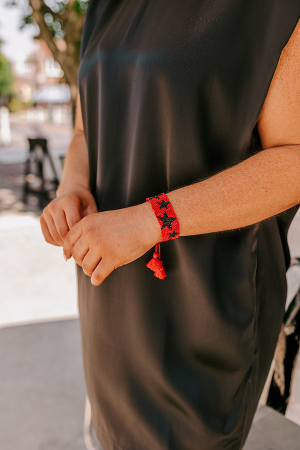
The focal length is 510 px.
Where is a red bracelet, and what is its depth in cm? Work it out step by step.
Position in the image: (166, 229)
Endpoints: (160, 279), (165, 194)
Size in pixels = sqrt((165 - 160)**2 + (279 - 194)**2) = 85 px
Physical size ~ 12.0 cm
Distance from the camera = focal length * physical size / size in pixels = 510 * 12.0 / 85 = 72.0 cm
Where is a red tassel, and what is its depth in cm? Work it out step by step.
Position in the image: (157, 264)
Endpoints: (156, 244), (159, 279)
Size in pixels = sqrt((159 - 156)**2 + (279 - 244)**2) = 35 px
Physical size ~ 5.4 cm
Distance from the camera = focal length * physical size / size in pixels = 510 * 5.4 / 35 = 78.7 cm
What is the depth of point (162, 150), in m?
0.794
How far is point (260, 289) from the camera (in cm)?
84.2
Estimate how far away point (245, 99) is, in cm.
71.7
